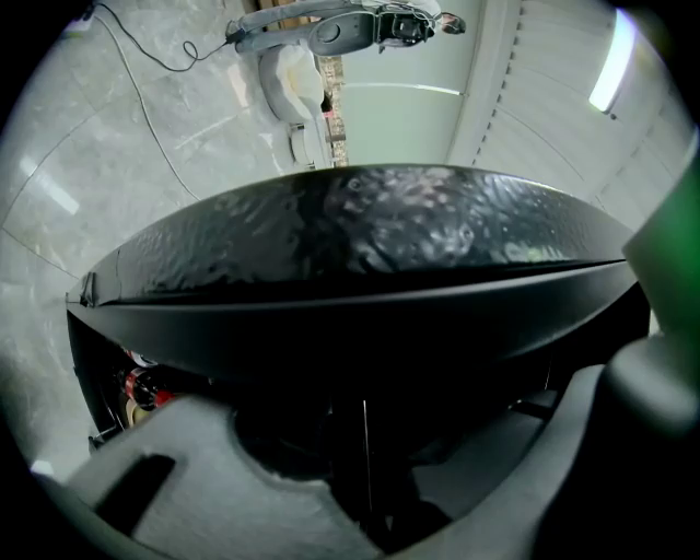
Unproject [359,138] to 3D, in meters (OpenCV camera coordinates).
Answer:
(0.175, -2.371, 2.266)

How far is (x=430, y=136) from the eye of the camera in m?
2.109

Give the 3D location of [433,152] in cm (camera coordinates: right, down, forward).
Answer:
(155.4, -233.4, 238.7)

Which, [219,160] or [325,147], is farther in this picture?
[325,147]

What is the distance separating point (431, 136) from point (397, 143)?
0.610 metres

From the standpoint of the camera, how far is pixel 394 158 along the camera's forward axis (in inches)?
101.45

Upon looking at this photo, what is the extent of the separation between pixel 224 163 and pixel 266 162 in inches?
22.35

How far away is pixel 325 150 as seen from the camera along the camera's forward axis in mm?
2175

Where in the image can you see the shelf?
[365,448]

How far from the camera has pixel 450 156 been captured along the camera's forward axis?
235.1cm

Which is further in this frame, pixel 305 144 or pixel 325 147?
pixel 325 147

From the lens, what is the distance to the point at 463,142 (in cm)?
195.0

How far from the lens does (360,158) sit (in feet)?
8.546

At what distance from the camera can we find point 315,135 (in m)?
1.798

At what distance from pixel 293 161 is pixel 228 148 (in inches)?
50.64

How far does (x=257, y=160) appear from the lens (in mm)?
1002

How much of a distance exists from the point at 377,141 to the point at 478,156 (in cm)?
176.1
